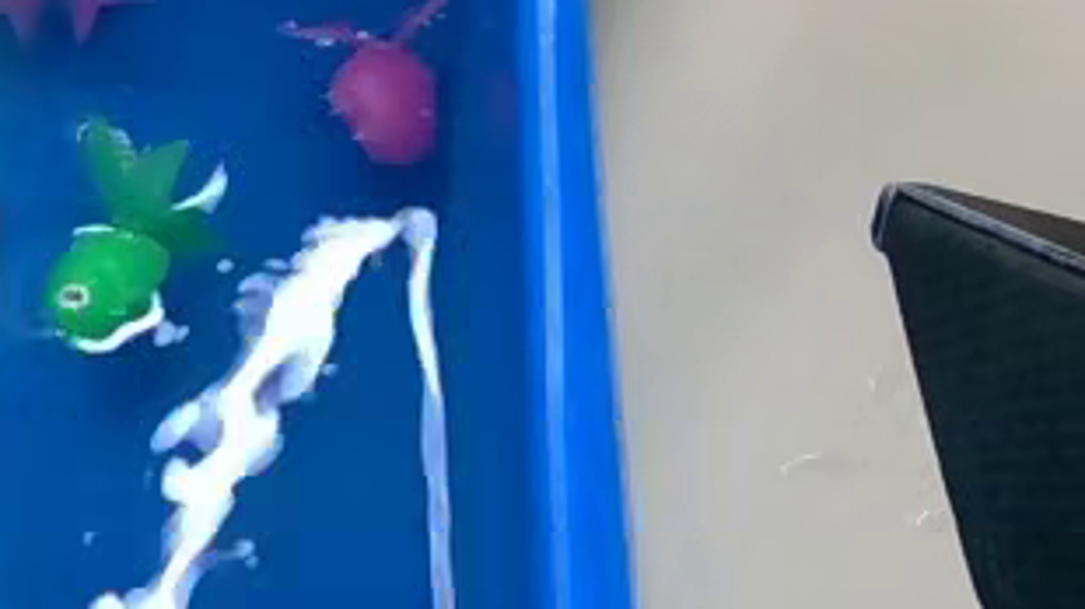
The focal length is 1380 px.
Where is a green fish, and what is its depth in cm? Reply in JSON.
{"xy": [106, 281], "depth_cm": 20.2}
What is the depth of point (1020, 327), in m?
0.08
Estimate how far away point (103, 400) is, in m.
0.20
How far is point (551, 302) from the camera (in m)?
0.15
